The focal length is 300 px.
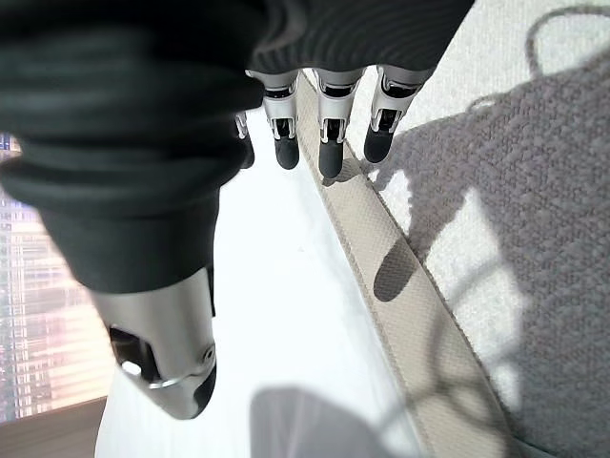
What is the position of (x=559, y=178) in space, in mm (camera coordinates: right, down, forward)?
(118, -28, 133)

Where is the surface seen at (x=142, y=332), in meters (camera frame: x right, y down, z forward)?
(-0.032, 0.019, 0.063)

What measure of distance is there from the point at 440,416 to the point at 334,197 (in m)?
0.152

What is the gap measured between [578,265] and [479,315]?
0.149ft

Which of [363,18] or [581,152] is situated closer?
[363,18]

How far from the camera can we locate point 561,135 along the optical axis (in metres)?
0.134

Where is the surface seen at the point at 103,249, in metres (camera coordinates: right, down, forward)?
(-0.033, 0.001, 0.053)

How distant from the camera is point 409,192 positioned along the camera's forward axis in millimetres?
189

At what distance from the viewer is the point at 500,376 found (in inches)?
5.68

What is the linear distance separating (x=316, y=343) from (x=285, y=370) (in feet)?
0.143

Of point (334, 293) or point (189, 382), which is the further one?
point (334, 293)

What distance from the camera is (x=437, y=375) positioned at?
0.160 meters

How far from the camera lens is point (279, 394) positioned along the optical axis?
0.241 metres

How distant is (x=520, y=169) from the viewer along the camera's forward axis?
0.472 ft

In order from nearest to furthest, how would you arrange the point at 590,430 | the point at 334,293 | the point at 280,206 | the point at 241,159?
the point at 241,159
the point at 590,430
the point at 334,293
the point at 280,206

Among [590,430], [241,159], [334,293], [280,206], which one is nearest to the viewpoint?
[241,159]

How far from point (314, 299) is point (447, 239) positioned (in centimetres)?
10.3

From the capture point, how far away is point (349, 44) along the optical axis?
70 millimetres

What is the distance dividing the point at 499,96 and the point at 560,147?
0.040m

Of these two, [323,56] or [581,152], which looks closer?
[323,56]

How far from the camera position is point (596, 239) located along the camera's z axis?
4.85 inches

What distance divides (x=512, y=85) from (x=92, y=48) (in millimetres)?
182

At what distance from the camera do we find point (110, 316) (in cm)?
6.2
